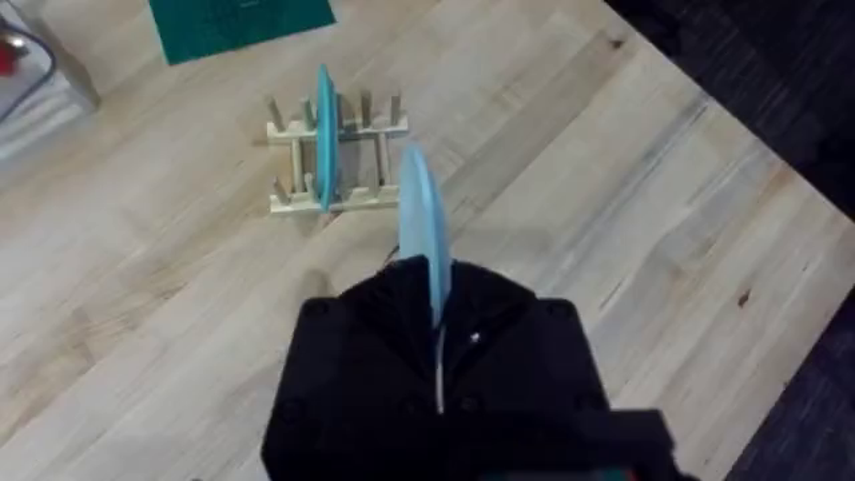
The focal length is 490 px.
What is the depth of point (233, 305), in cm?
41.1
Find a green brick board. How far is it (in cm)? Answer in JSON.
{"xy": [206, 27], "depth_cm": 46.3}
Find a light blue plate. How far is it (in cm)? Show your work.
Location: (327, 99)
Edges: (325, 211), (328, 76)
Apparent size = √((328 − 325)² + (211 − 76)²) = 135 px
Physical size ≈ 9.8 cm
Depth = focal length × physical size ÷ apparent size = 490 × 9.8 ÷ 135 = 35.6 cm
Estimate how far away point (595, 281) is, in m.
0.453
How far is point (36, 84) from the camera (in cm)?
38.6
